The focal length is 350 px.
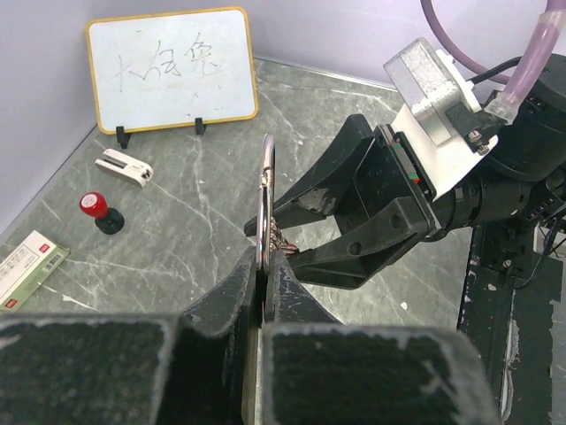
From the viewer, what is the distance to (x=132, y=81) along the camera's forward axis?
25.14 inches

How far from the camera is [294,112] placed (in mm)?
685

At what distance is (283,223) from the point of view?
269 millimetres

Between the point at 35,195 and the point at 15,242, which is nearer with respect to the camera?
the point at 15,242

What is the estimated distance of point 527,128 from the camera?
7.98 inches

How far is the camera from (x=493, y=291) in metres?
0.488

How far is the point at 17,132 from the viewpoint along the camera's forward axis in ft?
1.871

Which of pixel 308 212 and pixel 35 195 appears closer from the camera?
pixel 308 212

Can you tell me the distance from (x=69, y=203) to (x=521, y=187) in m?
0.651

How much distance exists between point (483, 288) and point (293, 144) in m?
0.387

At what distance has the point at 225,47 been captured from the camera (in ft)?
2.119

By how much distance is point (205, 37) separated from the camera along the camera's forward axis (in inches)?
25.33

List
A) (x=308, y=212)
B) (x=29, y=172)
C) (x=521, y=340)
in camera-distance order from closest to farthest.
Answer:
(x=308, y=212) < (x=521, y=340) < (x=29, y=172)

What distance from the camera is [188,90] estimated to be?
645 mm

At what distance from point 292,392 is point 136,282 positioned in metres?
0.542

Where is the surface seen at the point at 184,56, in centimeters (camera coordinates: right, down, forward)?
(-18.3, -29.6, 64.3)

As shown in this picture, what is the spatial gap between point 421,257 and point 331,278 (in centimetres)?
31.2

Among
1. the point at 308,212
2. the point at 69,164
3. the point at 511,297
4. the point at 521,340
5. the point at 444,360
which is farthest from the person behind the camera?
the point at 69,164

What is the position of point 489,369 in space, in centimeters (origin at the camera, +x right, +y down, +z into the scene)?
(26.5, 19.8, 43.8)

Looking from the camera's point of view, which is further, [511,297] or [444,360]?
[511,297]

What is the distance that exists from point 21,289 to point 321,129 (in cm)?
55.2

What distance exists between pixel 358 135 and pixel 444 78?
0.207 ft

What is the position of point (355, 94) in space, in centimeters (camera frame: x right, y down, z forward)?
(15.0, -24.5, 70.3)
